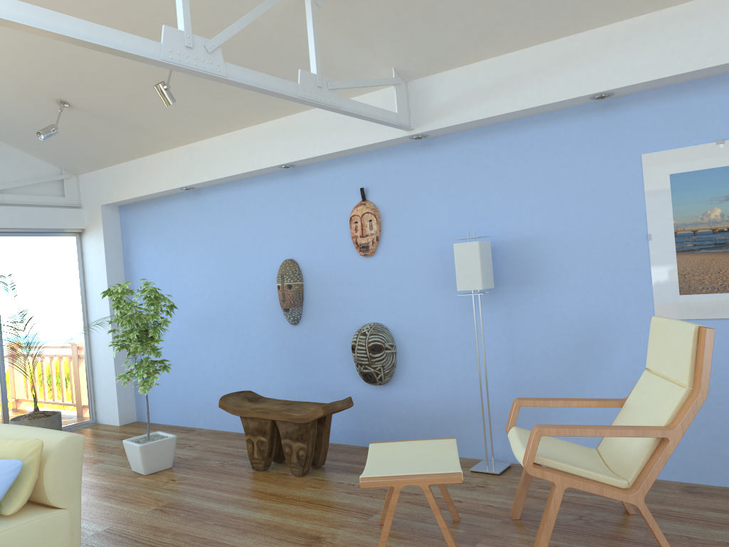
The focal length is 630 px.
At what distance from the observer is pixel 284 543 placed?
3160 mm

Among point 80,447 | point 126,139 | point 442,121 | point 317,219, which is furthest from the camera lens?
point 126,139

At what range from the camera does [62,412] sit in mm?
6241

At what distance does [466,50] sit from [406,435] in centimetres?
264

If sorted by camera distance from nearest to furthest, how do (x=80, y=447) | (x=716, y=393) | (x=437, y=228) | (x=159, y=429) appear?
1. (x=80, y=447)
2. (x=716, y=393)
3. (x=437, y=228)
4. (x=159, y=429)

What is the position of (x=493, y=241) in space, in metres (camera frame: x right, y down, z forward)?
(0.84, -0.21, 4.10)

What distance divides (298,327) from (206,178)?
151cm

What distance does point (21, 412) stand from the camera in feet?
19.4

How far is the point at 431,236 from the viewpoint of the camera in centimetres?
437

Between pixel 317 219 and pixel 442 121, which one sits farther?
pixel 317 219

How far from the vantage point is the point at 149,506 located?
386 cm

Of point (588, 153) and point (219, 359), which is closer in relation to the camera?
point (588, 153)

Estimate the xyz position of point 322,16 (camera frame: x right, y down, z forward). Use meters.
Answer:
(-0.25, -1.50, 3.68)

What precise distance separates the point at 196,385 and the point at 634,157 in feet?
13.8

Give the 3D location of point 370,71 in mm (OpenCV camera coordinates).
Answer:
(40, -1320, 4130)

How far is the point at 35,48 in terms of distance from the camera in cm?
438

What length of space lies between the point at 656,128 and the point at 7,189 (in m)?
5.54

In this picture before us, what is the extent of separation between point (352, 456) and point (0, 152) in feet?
14.2

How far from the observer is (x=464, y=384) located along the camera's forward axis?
4279mm

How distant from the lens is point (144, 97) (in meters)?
4.82

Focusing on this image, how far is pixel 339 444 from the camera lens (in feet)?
16.1

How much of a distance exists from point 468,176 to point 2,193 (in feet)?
14.5

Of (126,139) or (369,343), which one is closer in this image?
(369,343)
